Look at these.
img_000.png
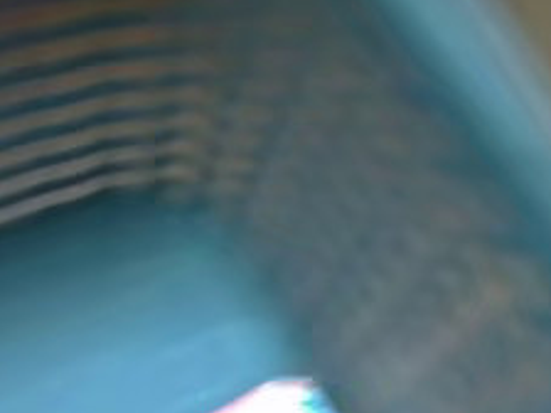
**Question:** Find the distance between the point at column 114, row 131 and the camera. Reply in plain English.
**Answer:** I'd say 17.5 inches.

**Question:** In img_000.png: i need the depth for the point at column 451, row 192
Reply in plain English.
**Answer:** Depth: 11.7 inches.

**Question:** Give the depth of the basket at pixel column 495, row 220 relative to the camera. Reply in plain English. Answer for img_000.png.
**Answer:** 11.0 inches or so.

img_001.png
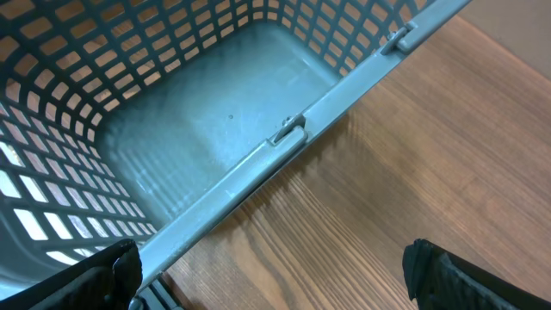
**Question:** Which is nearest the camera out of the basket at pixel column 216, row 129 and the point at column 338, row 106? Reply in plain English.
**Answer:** The point at column 338, row 106 is nearer.

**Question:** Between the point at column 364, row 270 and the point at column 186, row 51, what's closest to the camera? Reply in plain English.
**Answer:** the point at column 364, row 270

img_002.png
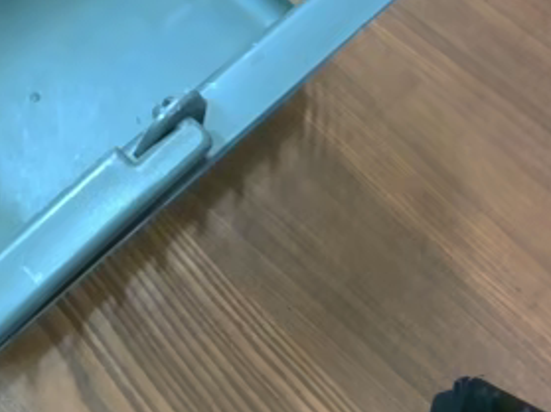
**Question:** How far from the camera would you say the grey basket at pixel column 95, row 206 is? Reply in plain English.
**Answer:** Roughly 6.2 inches.

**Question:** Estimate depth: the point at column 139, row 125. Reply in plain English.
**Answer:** The depth is 17.3 inches.

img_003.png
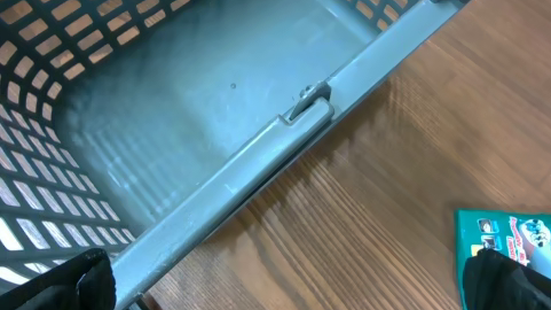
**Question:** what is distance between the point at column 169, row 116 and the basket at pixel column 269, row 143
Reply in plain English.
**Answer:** ~12.2 inches

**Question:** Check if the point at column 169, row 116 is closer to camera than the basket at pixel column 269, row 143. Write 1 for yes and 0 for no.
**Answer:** 0

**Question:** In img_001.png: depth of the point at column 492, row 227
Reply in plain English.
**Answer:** It's 16.9 inches away.

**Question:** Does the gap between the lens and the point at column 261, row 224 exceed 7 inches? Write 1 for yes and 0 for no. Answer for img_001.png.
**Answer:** 1

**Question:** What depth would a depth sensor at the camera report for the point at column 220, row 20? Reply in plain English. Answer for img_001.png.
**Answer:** Roughly 18.4 inches from the viewpoint.

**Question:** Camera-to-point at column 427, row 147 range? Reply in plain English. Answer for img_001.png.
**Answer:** Looks like 18.6 inches.

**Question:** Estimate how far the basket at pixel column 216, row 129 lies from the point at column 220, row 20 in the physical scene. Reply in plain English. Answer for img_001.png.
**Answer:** They're about 7.3 inches apart.

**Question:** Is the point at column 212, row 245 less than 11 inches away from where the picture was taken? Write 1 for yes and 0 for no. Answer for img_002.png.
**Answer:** 0

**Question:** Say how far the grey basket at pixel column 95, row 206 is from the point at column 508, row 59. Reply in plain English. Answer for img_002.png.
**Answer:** Roughly 18.6 inches in a straight line.

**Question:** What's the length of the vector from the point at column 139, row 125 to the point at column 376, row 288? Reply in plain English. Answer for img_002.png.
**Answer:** Estimated: 7.8 inches.

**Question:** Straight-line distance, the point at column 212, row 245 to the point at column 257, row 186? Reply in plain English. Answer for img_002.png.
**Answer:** Roughly 2.2 inches in a straight line.

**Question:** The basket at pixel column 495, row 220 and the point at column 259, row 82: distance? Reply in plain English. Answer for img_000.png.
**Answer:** 5.8 inches

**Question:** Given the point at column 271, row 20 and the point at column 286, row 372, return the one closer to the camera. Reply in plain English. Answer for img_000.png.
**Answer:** Closer: the point at column 271, row 20

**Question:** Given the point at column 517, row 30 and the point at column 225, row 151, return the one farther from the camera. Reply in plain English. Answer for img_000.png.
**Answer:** The point at column 517, row 30, by depth.

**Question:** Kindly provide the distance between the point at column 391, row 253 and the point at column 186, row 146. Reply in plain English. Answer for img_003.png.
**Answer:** Estimated: 10.3 inches.

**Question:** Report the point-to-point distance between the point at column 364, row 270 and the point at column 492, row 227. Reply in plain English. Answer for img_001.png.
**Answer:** I'd say 8.7 inches.

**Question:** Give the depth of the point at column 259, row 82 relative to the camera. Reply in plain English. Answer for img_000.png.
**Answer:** Approximately 15.1 inches.

